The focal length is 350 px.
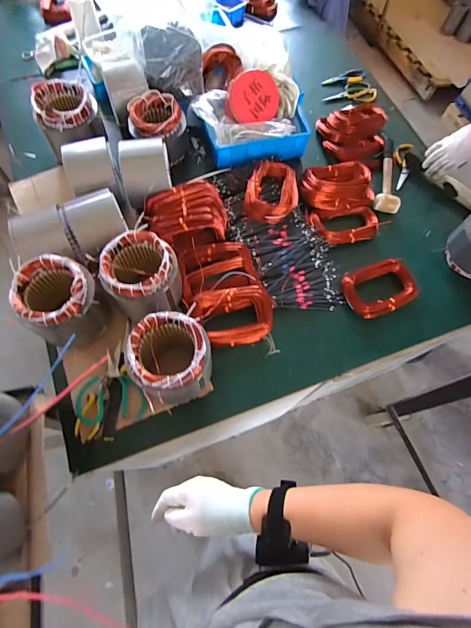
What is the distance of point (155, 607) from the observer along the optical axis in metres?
0.492

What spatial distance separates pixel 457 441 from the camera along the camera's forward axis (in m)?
1.488

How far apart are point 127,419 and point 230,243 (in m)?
0.464

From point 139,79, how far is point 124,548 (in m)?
1.404

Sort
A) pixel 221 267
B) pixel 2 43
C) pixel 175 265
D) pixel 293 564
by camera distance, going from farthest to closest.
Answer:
pixel 2 43, pixel 221 267, pixel 175 265, pixel 293 564

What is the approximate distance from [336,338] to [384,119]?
748mm

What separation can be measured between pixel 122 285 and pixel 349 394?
1.177m

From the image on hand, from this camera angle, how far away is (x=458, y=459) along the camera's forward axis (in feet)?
4.876

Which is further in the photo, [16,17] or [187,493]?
[16,17]

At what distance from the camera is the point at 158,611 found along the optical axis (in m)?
0.485

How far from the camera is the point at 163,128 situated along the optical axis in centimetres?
88.8

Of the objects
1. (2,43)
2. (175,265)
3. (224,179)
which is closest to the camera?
(175,265)

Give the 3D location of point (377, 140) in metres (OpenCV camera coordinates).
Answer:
(0.427, -0.524, 1.051)

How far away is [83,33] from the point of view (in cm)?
108.1

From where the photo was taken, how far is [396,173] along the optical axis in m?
1.001

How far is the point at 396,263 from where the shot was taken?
2.731 ft

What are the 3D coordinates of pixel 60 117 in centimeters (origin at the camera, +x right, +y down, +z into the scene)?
(-41.4, -46.5, 82.3)

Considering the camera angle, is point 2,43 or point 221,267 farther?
point 2,43

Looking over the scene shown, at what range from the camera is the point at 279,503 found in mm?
435

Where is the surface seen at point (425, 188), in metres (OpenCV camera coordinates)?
(0.544, -0.359, 0.998)

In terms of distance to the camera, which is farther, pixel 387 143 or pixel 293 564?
pixel 387 143

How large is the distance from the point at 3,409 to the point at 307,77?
128.7 cm

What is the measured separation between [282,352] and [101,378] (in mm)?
398
